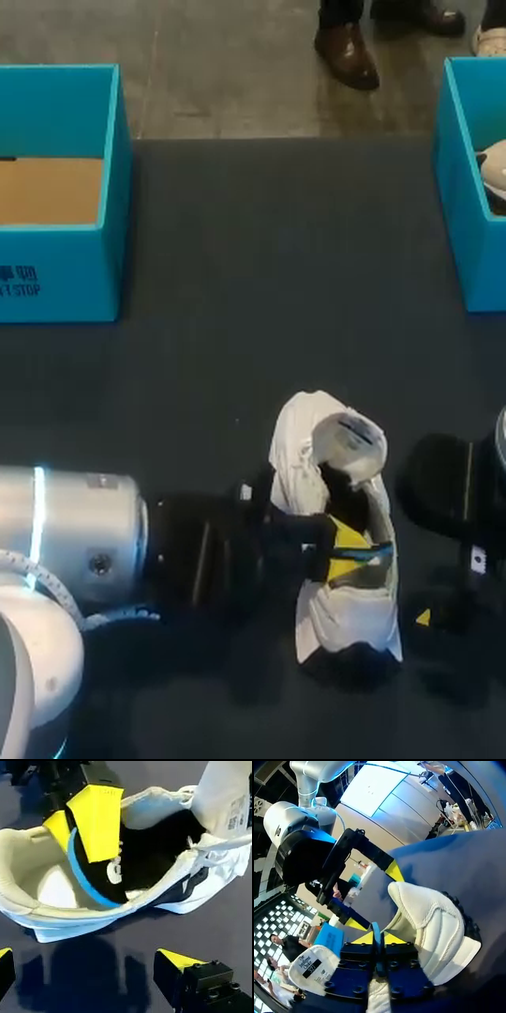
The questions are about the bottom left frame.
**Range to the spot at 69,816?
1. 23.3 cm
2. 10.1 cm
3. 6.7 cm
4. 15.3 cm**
2

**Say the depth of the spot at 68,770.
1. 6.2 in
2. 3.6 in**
2

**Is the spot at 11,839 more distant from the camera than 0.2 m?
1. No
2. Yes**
1

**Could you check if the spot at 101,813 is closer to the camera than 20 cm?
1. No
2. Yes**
2

